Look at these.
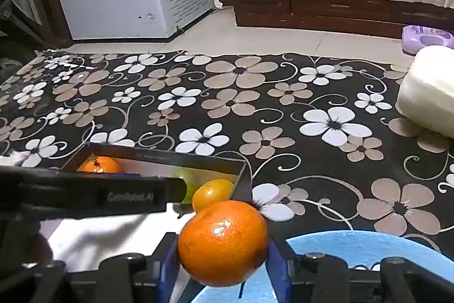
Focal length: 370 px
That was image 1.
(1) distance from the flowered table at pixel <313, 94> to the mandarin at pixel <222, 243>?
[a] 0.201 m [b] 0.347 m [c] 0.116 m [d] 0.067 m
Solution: b
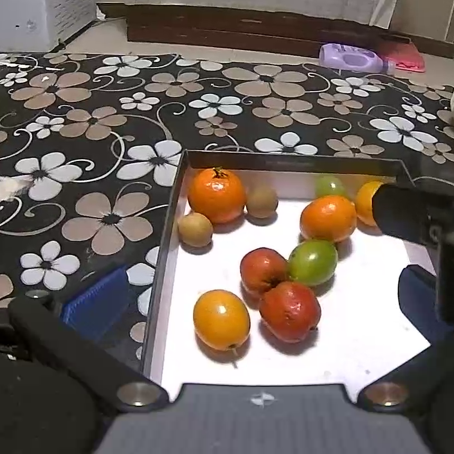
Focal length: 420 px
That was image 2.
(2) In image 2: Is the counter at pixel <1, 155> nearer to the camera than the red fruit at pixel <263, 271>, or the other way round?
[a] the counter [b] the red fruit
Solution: b
